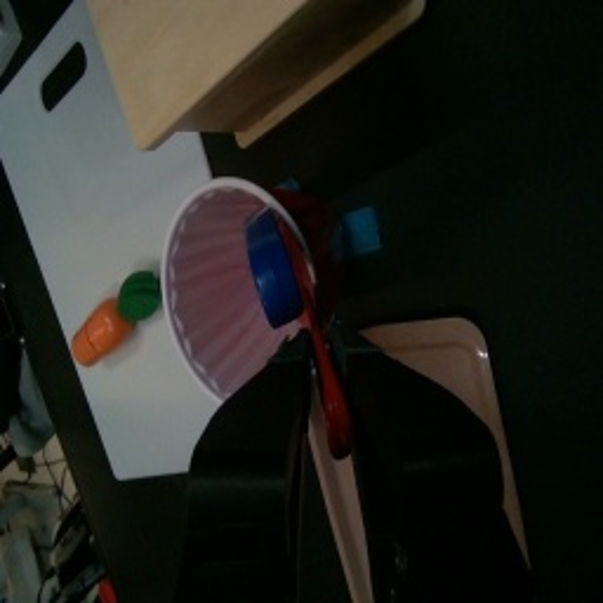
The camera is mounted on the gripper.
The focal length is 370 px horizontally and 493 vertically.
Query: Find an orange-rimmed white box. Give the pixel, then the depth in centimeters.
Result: I can't tell, because I don't see any orange-rimmed white box.
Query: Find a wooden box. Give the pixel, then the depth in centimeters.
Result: column 236, row 60, 16 centimeters
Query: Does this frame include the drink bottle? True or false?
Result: false
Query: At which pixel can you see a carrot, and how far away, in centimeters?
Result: column 104, row 326, 35 centimeters
